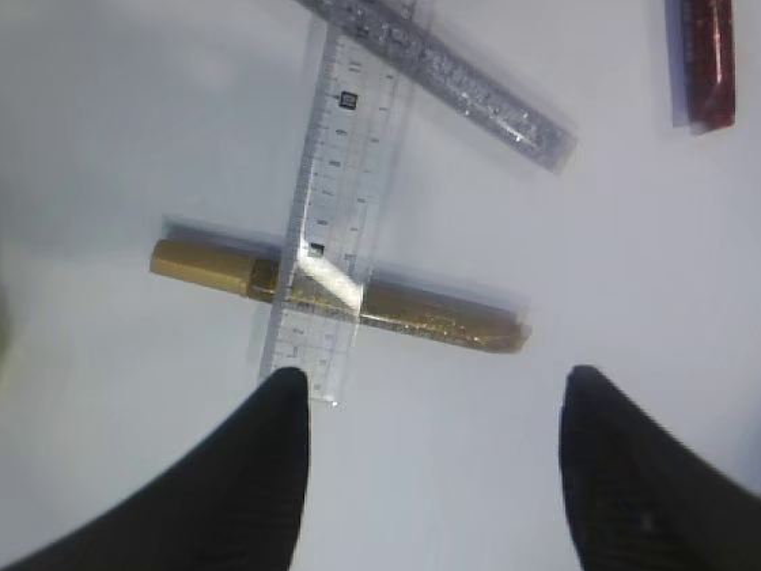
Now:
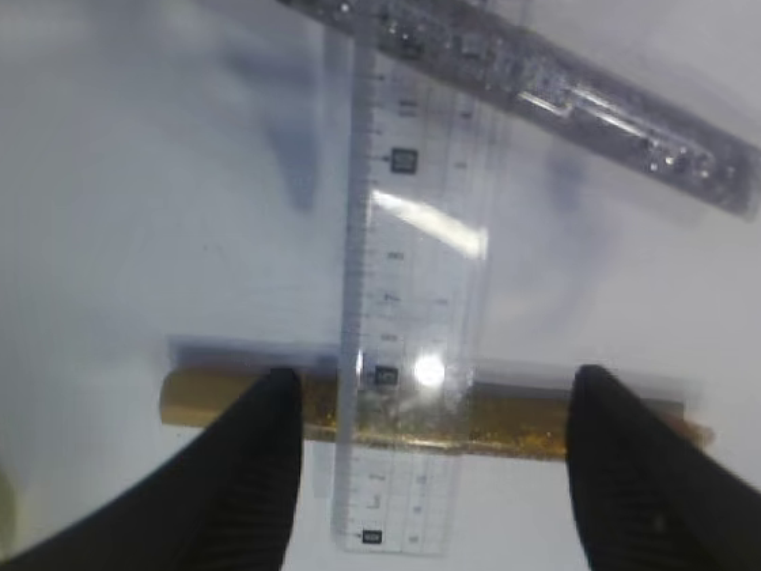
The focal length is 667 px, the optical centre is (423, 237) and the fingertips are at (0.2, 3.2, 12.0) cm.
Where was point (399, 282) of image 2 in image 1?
[333, 184]
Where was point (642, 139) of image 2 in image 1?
[494, 111]
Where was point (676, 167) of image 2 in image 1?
[511, 132]
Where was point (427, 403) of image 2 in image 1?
[340, 279]
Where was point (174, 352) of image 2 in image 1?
[166, 227]
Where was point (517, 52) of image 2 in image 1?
[423, 44]
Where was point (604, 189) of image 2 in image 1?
[469, 143]
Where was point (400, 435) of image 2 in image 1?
[318, 301]
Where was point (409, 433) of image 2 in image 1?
[325, 301]
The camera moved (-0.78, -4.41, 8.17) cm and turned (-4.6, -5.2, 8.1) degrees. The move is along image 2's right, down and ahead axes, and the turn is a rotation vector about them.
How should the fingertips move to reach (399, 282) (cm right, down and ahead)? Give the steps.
Same point in image 1: (333, 184)
Lens distortion: small
With the camera's turn undone = (333, 184) rotated by (4.6, 5.2, -8.1) degrees = (383, 139)
Disparity in y = 139 - 282 = -143 px
Pixels from centre = 139 - 237 = -98 px
Depth = (focal length · move down - pixels from centre · move ahead) / disparity = (667 · (-4.41) - (-98) · 8.17) / (-143) = (-2941.47 - (-800.66)) / (-143) = -2140.81 / (-143) = 15.0 cm
Right of the camera = (x - centre x) · depth / focal length = (399 - 423) · 15.0 / 667 = -0.5 cm
Down from the camera = (y - centre y) · depth / focal length = (282 - 237) · 15.0 / 667 = 1.0 cm
From the fingertips = (right, down, depth) - fingertips = (-0.5, 1.0, 15.0) - (0.2, 3.2, 12.0) = (-0.7, -2.2, 3.0) cm
Between the fingers? no
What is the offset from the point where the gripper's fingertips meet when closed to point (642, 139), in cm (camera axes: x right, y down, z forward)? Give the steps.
Same point in image 1: (494, 111)
Lens distortion: small
With the camera's turn undone = (494, 111) rotated by (4.6, 5.2, -8.1) degrees = (535, 39)
Disparity in x = 535 - 642 = -107 px
Pixels from centre = 535 - 423 = 112 px
Depth = (focal length · move right - pixels from centre · move ahead) / disparity = (667 · (-0.78) - 112 · 8.17) / (-107) = (-520.26 - 915.04) / (-107) = -1435.3 / (-107) = 13.4 cm
Right of the camera = (x - centre x) · depth / focal length = (642 - 423) · 13.4 / 667 = 4.4 cm
Down from the camera = (y - centre y) · depth / focal length = (139 - 237) · 13.4 / 667 = -2.0 cm
From the fingertips = (right, down, depth) - fingertips = (4.4, -2.0, 13.4) - (0.2, 3.2, 12.0) = (4.2, -5.2, 1.4) cm
Between the fingers? no
